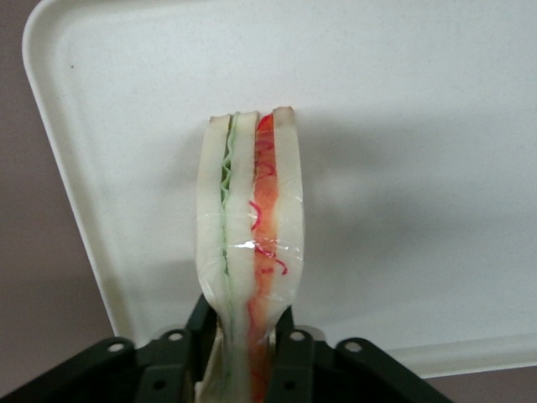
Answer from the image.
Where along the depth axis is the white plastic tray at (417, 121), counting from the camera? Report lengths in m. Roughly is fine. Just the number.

0.19

